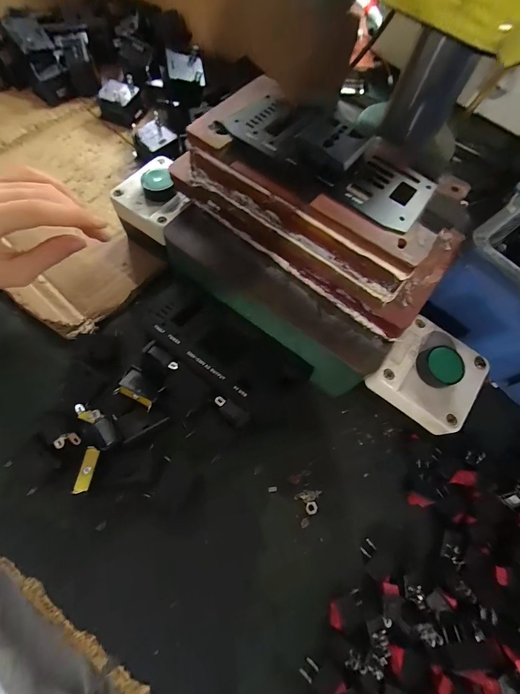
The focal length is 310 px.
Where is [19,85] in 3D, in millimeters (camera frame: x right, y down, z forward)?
(-271, -294, 354)

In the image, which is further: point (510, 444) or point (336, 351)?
point (510, 444)

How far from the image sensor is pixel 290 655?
204mm

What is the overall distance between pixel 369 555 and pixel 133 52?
554mm

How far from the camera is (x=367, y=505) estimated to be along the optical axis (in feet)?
0.796

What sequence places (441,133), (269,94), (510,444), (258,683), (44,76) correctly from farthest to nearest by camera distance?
(44,76), (441,133), (510,444), (269,94), (258,683)

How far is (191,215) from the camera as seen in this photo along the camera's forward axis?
259 mm

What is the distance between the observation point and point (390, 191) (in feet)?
0.670

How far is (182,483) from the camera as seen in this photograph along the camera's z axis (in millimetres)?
236

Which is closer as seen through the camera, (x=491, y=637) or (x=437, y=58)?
(x=491, y=637)

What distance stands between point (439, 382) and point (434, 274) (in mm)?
77

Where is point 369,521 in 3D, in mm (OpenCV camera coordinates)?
(82, 131, 237)

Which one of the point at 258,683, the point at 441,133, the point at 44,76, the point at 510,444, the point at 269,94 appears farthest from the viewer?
the point at 44,76

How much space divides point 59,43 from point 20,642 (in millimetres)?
571

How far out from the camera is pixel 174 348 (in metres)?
0.250

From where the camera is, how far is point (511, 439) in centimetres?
26.3

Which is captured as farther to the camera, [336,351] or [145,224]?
[145,224]

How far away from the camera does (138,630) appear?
0.672 ft

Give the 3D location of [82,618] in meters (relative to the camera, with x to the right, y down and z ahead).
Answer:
(-0.116, 0.178, 0.206)

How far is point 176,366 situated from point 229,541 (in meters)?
0.135

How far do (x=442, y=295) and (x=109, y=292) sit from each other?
0.960 feet

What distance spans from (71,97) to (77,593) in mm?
477

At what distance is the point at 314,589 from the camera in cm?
21.7
